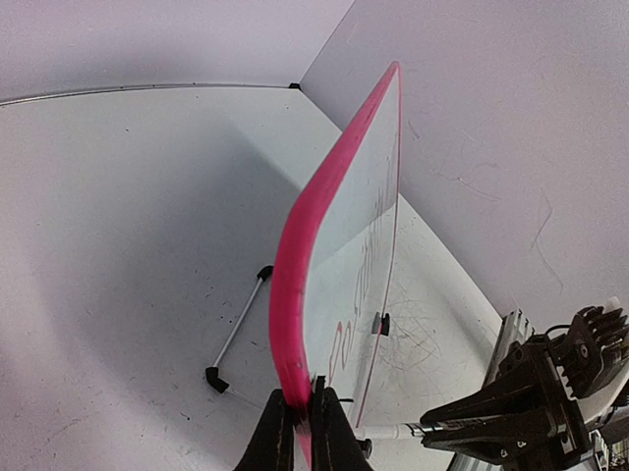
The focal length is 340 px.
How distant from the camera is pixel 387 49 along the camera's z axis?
0.641 m

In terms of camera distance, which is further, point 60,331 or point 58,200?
point 58,200

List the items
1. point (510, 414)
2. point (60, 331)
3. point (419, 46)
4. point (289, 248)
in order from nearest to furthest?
point (289, 248)
point (510, 414)
point (60, 331)
point (419, 46)

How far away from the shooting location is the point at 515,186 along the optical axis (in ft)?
1.839

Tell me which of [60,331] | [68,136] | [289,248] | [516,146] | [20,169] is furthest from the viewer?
[516,146]

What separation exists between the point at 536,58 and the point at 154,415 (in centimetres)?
76.1

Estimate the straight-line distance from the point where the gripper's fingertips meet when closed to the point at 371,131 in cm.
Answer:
10.7

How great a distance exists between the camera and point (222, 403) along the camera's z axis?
0.259 metres

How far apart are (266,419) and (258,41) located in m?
0.682

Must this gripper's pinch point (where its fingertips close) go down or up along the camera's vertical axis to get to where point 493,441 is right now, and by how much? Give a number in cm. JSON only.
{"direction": "down", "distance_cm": 7.5}

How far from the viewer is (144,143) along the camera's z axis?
0.401 metres

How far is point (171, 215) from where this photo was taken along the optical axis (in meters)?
0.358

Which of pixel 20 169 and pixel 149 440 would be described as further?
pixel 20 169

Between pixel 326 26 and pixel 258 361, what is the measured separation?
27.90 inches

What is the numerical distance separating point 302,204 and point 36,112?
1.524 feet

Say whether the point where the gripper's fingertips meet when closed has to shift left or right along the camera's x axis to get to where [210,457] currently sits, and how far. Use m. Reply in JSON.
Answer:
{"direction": "left", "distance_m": 0.078}

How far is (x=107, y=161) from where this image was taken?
352mm

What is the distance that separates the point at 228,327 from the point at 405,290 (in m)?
0.287

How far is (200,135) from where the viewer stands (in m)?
0.471

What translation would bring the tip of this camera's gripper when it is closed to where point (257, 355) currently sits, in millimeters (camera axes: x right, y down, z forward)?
(-47, 71, 215)

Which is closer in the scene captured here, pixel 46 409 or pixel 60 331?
pixel 46 409

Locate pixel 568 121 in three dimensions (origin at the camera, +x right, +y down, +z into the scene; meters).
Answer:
(0.482, -0.199, 0.461)

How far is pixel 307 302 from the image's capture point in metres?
0.069

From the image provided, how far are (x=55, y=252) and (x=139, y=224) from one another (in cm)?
9.7

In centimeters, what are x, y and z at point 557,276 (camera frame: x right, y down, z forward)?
(50.9, 9.5, 54.0)

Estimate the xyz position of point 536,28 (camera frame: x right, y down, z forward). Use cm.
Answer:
(42.9, -37.4, 44.3)

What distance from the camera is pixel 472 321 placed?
538 mm
